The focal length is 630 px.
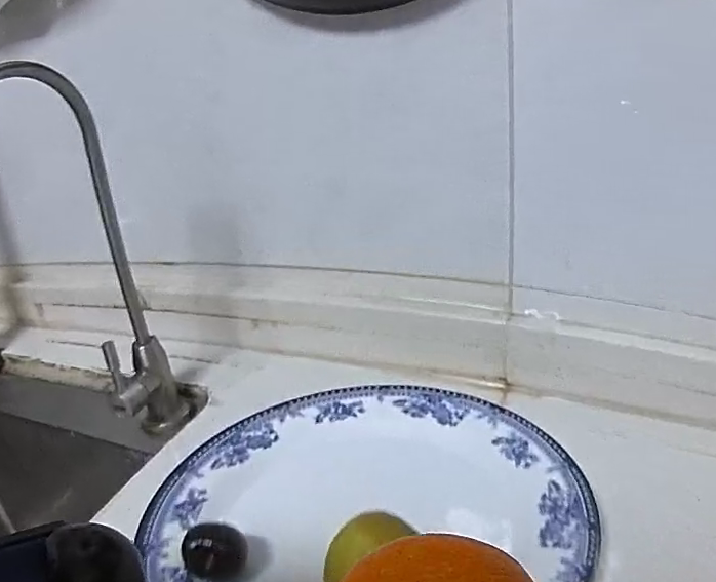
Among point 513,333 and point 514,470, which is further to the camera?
point 513,333

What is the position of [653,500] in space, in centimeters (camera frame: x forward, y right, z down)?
(27.6, 14.6, 9.8)

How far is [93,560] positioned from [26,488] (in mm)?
307

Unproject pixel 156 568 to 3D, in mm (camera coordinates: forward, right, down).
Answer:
(257, -95, 119)

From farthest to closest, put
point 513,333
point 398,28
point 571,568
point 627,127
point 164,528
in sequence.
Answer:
1. point 513,333
2. point 398,28
3. point 627,127
4. point 164,528
5. point 571,568

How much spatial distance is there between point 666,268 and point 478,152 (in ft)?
0.40

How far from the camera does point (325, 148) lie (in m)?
0.39

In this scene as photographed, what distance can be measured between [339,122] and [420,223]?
0.08 metres

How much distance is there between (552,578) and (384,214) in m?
0.24

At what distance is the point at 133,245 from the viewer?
507mm

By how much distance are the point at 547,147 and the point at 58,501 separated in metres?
0.36

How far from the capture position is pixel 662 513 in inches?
10.45

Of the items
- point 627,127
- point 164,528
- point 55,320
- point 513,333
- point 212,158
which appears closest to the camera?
point 164,528

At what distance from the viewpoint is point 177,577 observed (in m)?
0.25

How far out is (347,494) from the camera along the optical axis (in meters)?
0.30

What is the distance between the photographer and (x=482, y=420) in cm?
33.4

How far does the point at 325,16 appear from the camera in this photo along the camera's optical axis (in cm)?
35.5

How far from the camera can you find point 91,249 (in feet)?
1.75

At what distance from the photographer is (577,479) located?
0.28m

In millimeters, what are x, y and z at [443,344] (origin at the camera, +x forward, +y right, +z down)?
(393, 53, 33)

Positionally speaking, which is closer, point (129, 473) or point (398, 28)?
point (398, 28)

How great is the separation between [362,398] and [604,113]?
210 mm
